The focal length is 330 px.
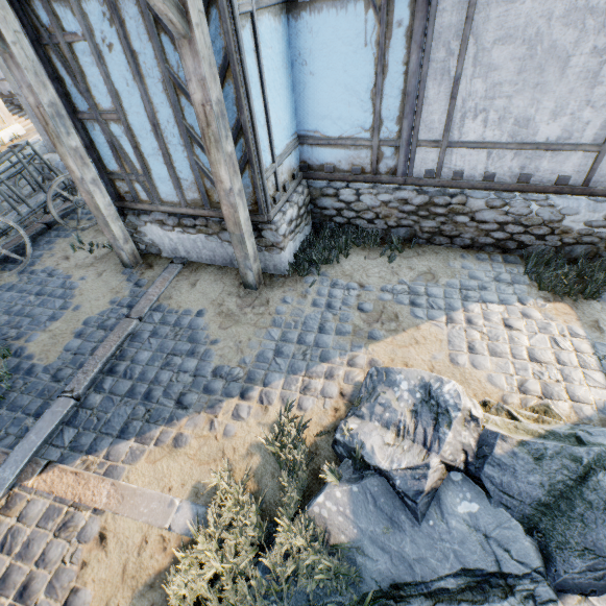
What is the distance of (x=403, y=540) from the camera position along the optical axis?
107 inches

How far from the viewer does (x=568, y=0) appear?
3.76 metres

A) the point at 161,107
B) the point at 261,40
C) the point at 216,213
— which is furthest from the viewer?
the point at 216,213

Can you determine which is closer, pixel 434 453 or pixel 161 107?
pixel 434 453

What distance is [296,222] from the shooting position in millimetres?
5787

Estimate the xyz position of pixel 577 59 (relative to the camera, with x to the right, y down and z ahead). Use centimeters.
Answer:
(324, -287, 405)

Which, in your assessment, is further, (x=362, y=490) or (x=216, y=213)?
(x=216, y=213)

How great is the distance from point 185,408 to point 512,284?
5054 millimetres

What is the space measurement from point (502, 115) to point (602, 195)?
6.13 feet

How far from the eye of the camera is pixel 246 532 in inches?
113

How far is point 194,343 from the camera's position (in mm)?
4849

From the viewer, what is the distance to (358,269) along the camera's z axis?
5.75 metres

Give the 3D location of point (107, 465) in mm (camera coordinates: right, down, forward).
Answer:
(-2180, 1820, 3659)

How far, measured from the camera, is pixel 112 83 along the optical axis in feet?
14.7

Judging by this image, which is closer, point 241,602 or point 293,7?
point 241,602

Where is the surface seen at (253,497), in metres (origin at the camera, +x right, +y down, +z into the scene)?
(-0.50, 1.95, 3.31)

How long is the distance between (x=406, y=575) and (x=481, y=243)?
4.96 m

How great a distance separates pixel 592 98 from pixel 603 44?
0.56 meters

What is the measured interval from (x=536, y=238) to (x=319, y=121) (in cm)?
393

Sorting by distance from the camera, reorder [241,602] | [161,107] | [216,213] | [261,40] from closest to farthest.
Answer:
[241,602] → [261,40] → [161,107] → [216,213]

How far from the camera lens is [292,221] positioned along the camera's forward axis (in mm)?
5590

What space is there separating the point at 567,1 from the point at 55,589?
25.7 ft

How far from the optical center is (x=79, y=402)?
4.29 metres
